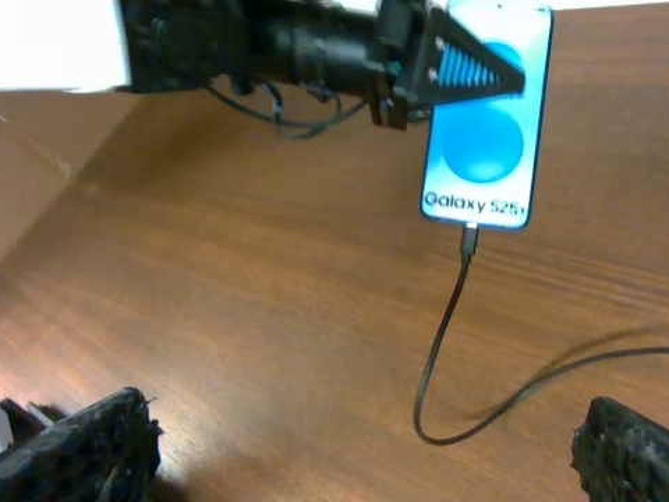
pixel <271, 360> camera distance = 488 mm.
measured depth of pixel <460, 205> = 304 mm.
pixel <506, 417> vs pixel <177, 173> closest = Pixel <506, 417>.
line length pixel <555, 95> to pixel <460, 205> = 324 mm.
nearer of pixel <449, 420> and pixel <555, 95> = Pixel <449, 420>.
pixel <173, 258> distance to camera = 652 mm.
